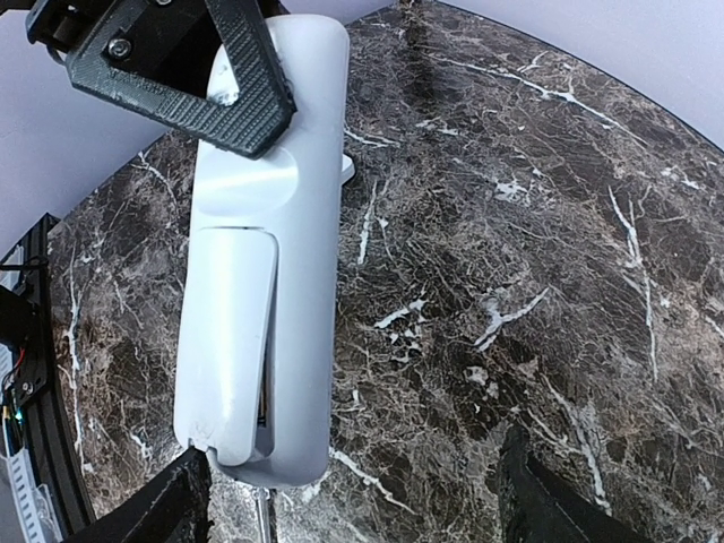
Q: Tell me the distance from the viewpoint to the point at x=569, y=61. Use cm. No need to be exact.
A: roughly 38 centimeters
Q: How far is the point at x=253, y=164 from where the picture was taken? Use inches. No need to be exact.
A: roughly 4 inches
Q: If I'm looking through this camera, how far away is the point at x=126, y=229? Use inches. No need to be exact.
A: roughly 16 inches
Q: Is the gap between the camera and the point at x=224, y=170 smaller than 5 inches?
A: yes
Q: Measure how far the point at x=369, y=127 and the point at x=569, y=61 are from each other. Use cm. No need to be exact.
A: roughly 27 centimeters
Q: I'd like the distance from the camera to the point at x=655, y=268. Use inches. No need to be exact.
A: roughly 9 inches
